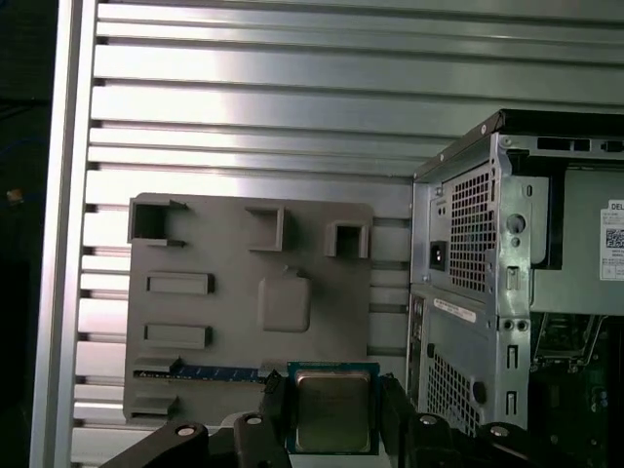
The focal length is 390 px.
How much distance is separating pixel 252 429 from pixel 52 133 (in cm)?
37.4

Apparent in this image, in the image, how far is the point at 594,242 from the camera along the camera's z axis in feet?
0.659

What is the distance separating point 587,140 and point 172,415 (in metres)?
0.364

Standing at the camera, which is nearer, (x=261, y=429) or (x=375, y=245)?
(x=261, y=429)

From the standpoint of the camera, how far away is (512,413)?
183 mm

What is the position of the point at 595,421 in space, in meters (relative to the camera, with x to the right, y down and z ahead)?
(0.252, 0.163, 0.339)

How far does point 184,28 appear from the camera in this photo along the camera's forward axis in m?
0.363

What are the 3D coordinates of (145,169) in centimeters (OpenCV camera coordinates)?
(-15.7, -6.5, 36.1)

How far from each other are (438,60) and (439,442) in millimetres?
358

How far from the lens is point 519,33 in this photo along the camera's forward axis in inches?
14.40

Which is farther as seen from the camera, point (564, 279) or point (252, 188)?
point (252, 188)

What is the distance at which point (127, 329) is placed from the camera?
34.6 centimetres

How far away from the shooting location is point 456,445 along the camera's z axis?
106 millimetres

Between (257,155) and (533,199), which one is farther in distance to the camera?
(257,155)

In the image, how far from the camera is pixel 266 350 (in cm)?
34.8

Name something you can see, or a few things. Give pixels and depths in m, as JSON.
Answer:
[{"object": "grey tray", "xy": [224, 341], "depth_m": 0.348}, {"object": "cpu", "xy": [332, 409], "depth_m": 0.147}]

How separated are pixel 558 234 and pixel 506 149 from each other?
0.162 ft

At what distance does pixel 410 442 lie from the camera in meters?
0.100
